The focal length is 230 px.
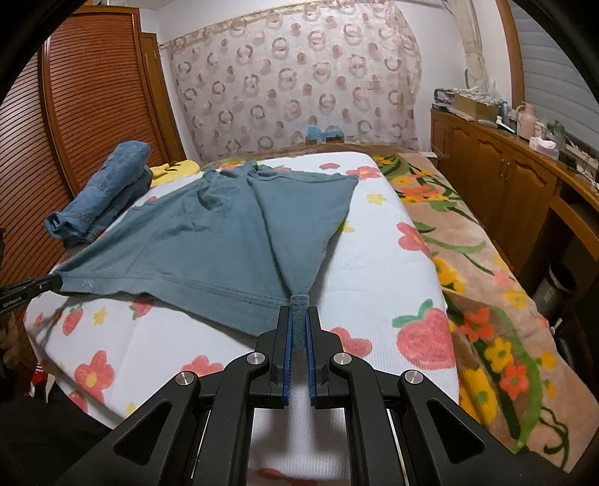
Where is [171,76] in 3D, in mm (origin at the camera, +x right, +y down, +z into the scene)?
(-1170, -1780, 1587)

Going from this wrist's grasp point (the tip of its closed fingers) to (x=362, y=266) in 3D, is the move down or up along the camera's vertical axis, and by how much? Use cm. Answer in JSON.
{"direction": "up", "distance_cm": 3.2}

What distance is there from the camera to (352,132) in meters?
1.83

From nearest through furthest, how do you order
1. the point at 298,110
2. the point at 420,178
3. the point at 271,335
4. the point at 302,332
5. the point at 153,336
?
the point at 271,335
the point at 302,332
the point at 153,336
the point at 420,178
the point at 298,110

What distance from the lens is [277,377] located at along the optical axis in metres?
0.08

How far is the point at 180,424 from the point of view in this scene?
0.05 meters

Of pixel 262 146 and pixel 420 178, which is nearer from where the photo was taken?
pixel 420 178

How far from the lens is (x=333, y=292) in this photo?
0.569ft

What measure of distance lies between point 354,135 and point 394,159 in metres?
0.85

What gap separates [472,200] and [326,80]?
1.47 meters

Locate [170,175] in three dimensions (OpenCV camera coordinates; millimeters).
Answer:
(-620, -433, 1057)

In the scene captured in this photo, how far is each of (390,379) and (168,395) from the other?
0.07 meters

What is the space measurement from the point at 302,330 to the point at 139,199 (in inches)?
20.50

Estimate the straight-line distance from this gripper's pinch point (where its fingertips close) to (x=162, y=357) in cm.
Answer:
10.7

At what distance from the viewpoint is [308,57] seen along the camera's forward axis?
1.45 m

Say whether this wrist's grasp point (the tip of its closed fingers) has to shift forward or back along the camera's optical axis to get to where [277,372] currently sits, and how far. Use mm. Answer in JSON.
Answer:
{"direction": "back", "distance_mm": 51}

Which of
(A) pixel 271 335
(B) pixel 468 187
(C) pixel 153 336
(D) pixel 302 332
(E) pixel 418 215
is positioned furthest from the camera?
(B) pixel 468 187

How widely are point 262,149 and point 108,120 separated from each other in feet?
4.93

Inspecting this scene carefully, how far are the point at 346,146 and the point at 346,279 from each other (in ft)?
4.77

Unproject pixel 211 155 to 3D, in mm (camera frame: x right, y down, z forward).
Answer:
(-812, -1052, 2156)

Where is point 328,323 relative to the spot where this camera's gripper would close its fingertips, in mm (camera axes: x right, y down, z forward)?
(22, 4, 25)

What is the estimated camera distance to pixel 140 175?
44.5 centimetres

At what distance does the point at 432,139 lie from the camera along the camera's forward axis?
1.68 m

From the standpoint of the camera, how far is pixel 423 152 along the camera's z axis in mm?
1704

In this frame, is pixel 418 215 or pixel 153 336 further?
pixel 418 215

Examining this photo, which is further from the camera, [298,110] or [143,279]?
[298,110]

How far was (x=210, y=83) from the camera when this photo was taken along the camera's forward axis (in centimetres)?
165.6
